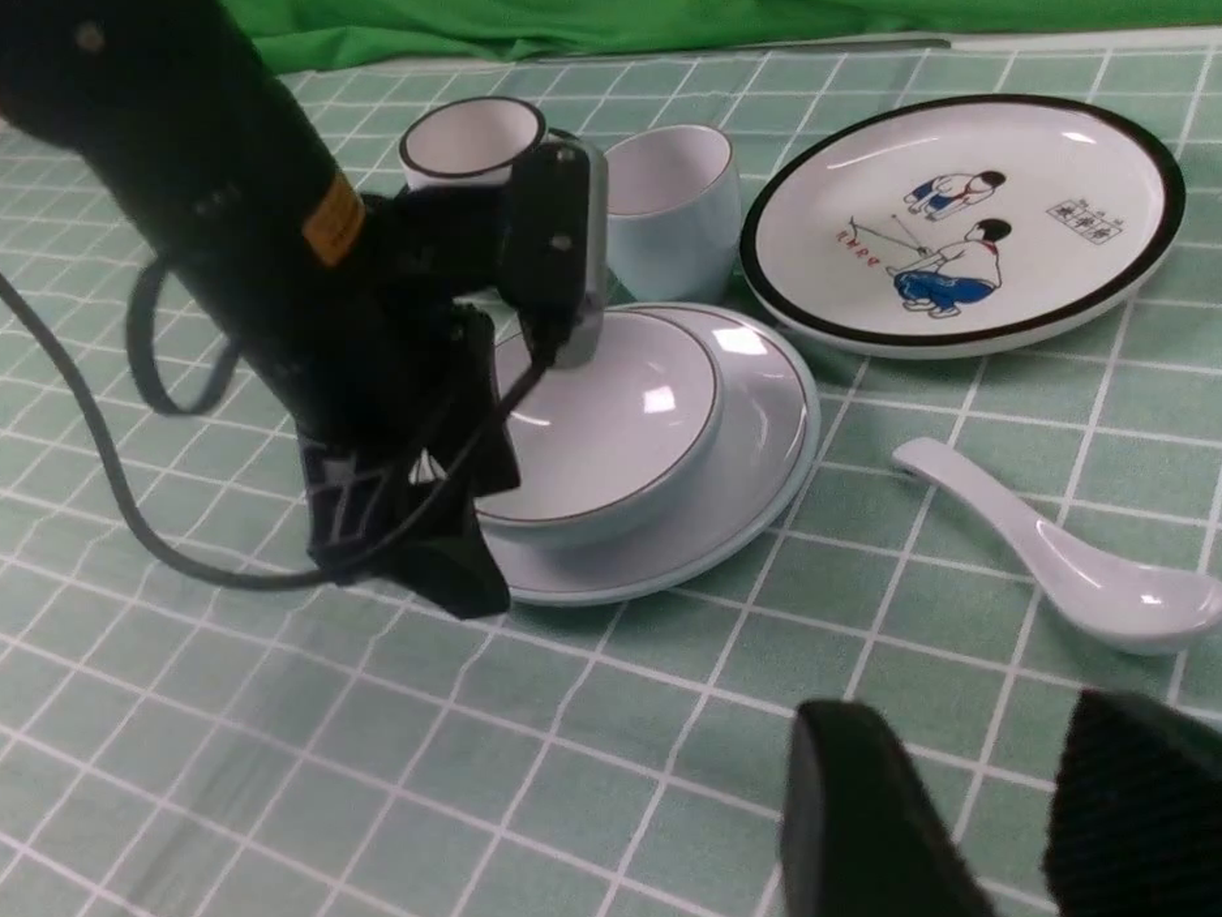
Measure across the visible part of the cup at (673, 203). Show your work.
Actual span: about 8.3 cm
Endpoints: (673, 125), (675, 300)
Apparent span = sqrt((675 - 673)^2 + (300 - 125)^2) = 175 px
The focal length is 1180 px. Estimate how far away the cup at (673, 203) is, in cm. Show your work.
Depth = focal length * actual span / apparent span = 1180 * 8.3 / 175 = 56.0 cm
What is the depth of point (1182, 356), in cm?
47.8
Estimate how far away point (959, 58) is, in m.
0.669
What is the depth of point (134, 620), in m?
0.557
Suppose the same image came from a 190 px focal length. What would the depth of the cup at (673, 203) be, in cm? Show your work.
Depth = focal length * actual span / apparent span = 190 * 8.3 / 175 = 9.0 cm
